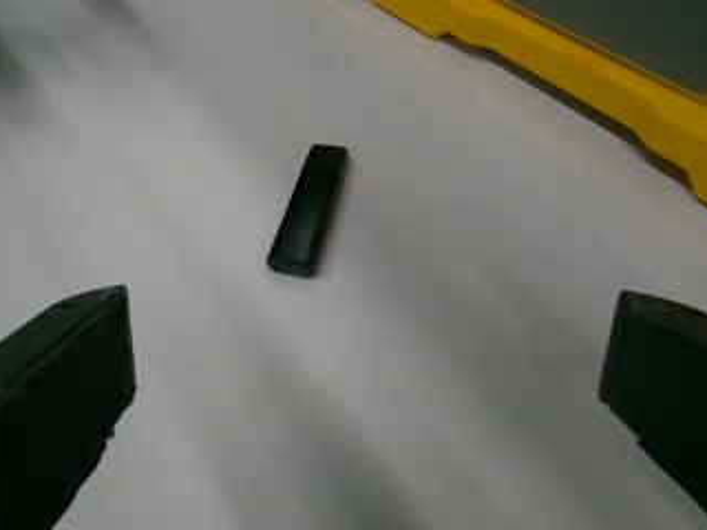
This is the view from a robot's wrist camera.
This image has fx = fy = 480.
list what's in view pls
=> A small black stick-like object on a white surface, part of a yellow-framed item with a grey panel, and two dark gripper fingers.
How far is the spot at pixel column 440, row 135 from where the picture was taken?
=> around 21.4 cm
For this image, determine the depth of the stick at column 308, row 210.
=> around 18.2 cm
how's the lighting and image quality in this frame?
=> Dim with soft shadows, a bit grainy
Please report the distance between the lens and the spot at pixel column 210, row 82.
=> around 24.4 cm
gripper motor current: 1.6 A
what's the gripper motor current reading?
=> 1.6 A
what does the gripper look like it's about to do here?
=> Probably pick something up off the surface
